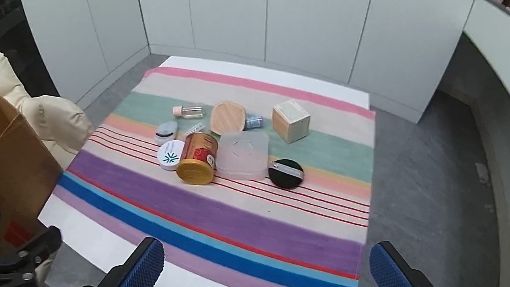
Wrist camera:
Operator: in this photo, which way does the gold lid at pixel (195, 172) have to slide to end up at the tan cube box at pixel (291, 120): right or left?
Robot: right
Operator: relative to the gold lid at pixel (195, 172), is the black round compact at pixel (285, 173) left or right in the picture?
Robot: right
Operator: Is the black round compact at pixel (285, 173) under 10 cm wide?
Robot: yes
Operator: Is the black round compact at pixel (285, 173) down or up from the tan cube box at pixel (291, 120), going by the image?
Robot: down
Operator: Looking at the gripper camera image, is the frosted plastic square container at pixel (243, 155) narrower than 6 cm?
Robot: no
